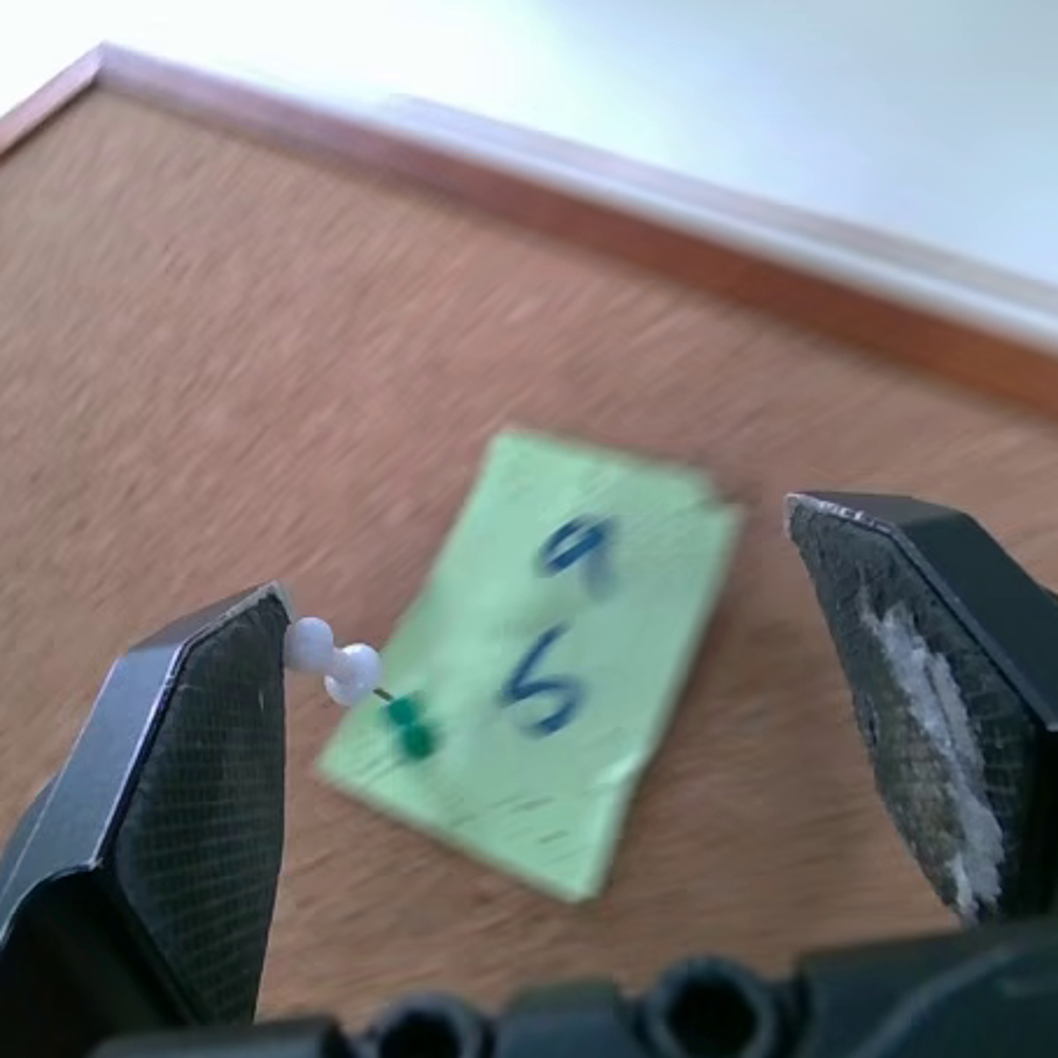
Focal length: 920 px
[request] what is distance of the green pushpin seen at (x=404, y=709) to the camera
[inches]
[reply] The depth is 6.7 in.
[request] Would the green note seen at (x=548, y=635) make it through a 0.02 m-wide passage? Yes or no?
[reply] No
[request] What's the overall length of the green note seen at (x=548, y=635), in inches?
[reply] I'd say 3.3 in.
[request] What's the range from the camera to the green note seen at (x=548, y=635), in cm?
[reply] The camera is 17.4 cm from the green note seen at (x=548, y=635).
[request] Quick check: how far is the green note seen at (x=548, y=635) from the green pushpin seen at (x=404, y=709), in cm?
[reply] It's about 3.0 cm.
